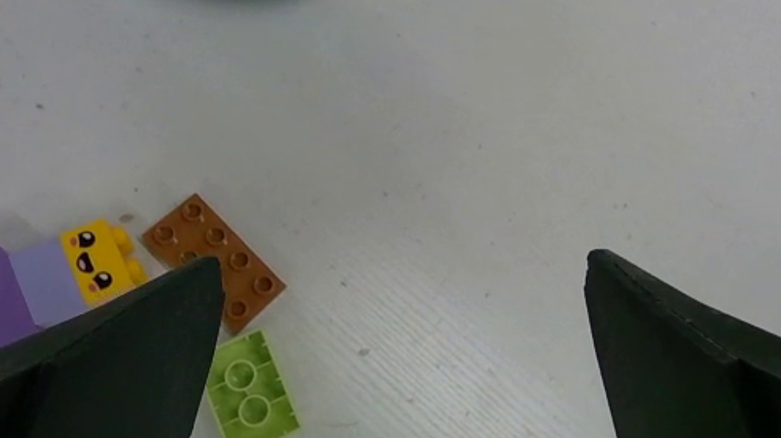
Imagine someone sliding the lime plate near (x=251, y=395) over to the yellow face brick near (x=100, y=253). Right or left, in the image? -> left
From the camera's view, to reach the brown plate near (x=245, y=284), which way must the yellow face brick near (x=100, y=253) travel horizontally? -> right
